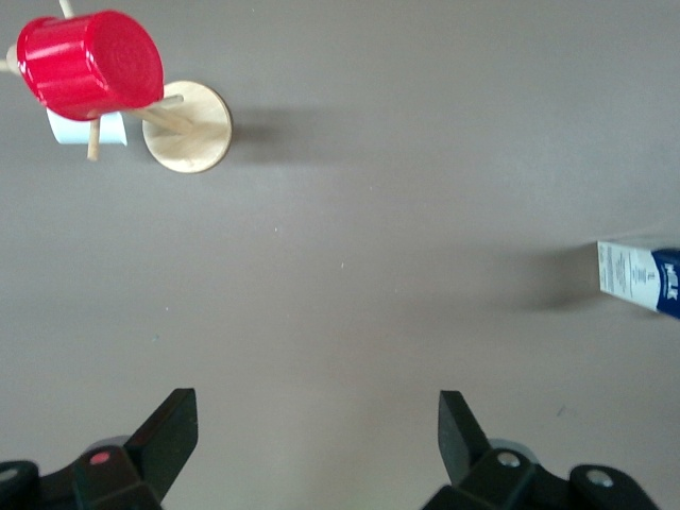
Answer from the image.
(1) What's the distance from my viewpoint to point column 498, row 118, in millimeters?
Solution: 556 millimetres
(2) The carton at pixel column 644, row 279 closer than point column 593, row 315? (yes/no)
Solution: yes
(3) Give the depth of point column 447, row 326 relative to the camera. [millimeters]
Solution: 602 millimetres
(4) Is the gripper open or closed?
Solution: The gripper is open.
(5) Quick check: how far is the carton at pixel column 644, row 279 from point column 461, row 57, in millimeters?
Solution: 361 millimetres
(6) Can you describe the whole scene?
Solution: A plain grey surface is seen from above, with two black gripper fingers at the bottom edge. At the upper left, a shiny red mug and a pale blue item hang on a wooden stand with a round base. Part of a blue and white carton shows at the right edge.
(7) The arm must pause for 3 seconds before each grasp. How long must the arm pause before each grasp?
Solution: 3 seconds
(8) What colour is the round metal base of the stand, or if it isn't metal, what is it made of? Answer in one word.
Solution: Wood
